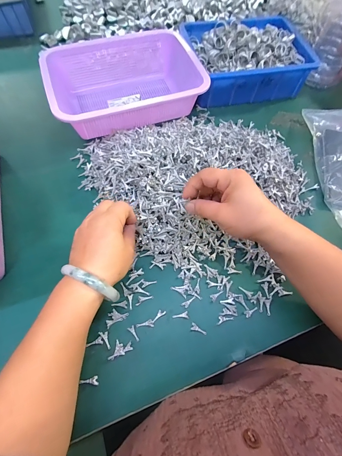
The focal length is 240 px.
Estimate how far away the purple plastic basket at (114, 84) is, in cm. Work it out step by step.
Edge pixels: (48, 105), (205, 68)
Physical size ≈ 30.7 cm
Size in the image = sqrt((205 - 48)^2 + (105 - 68)^2) = 161 px
Depth = focal length * physical size / size in the image = 240 * 30.7 / 161 = 45.8 cm
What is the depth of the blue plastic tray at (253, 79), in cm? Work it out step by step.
Edge pixels: (180, 25), (318, 64)
Physical size ≈ 30.2 cm
Size in the image = sqrt((318 - 180)^2 + (64 - 25)^2) = 143 px
Depth = focal length * physical size / size in the image = 240 * 30.2 / 143 = 50.7 cm
